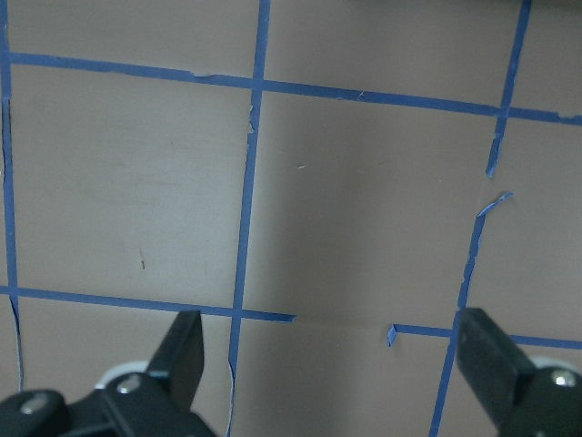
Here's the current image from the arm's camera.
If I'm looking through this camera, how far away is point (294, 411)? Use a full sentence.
In camera coordinates, point (294, 411) has a depth of 19.2 inches.
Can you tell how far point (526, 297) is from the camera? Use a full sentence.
From the viewpoint of this photo, point (526, 297) is 18.1 inches away.
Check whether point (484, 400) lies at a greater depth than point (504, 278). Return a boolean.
false
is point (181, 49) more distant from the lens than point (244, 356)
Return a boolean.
false
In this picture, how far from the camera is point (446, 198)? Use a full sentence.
The camera depth at point (446, 198) is 17.1 inches.
